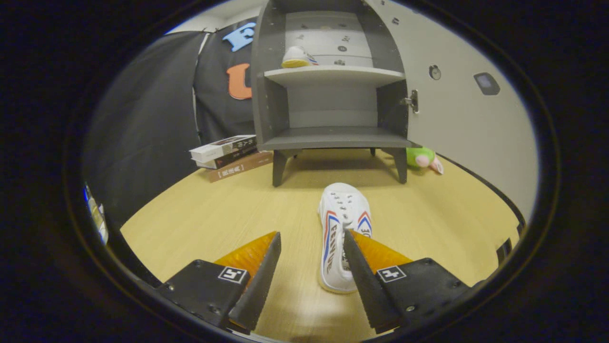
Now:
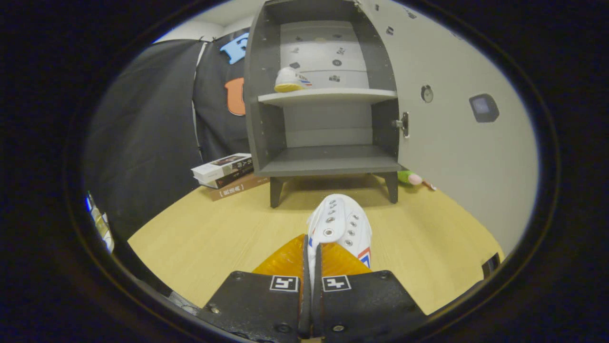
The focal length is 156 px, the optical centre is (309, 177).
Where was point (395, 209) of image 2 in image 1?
[404, 189]
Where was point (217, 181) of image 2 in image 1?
[216, 160]
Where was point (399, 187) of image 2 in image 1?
[407, 168]
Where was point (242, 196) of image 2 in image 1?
[242, 177]
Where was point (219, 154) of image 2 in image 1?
[219, 137]
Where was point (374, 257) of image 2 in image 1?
[391, 239]
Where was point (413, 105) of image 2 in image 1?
[421, 84]
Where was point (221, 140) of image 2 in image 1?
[221, 124]
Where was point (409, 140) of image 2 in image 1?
[419, 115]
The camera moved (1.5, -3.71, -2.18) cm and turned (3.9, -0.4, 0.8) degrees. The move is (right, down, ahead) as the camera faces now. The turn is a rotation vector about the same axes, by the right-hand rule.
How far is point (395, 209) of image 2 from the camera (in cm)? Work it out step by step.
In image 1: (404, 189)
Lens distortion: too large to triangulate
Depth by eye ≈ 32.3 cm
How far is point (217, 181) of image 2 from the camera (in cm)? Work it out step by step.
In image 1: (216, 160)
Lens distortion: too large to triangulate
Depth by eye ≈ 44.0 cm
